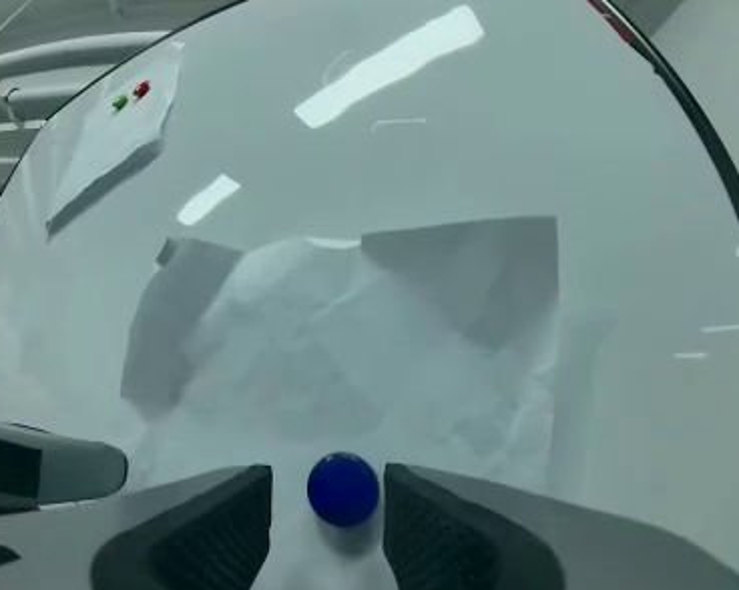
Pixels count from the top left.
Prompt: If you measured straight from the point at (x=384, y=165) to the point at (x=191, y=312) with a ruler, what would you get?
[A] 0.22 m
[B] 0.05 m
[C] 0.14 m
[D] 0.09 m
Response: C

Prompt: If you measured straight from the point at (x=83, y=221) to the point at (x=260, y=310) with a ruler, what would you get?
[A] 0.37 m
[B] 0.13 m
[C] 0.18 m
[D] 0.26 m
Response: D

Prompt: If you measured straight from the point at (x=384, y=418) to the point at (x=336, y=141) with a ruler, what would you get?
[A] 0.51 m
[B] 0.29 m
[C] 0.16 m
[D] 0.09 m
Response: C

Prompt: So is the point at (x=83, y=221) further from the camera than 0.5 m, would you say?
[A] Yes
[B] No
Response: B

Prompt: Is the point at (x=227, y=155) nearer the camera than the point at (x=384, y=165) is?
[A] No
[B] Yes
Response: A

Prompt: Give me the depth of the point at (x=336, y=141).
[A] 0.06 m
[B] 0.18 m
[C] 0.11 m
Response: B

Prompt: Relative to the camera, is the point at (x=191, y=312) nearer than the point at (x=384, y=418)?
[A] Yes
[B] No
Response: B

